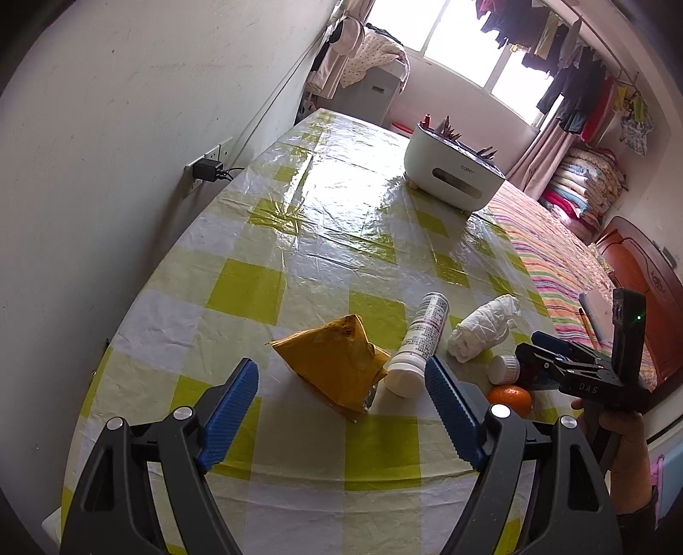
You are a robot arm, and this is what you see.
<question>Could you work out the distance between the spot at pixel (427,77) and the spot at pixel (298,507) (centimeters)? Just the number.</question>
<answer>282.0</answer>
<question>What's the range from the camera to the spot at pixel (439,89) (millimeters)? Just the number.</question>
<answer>1836</answer>
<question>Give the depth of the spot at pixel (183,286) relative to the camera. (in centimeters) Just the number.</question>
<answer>18.0</answer>
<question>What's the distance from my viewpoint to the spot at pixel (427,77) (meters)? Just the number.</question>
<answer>1.762</answer>
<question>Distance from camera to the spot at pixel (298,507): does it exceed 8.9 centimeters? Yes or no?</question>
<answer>yes</answer>
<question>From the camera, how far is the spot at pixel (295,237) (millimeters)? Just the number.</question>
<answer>262</answer>
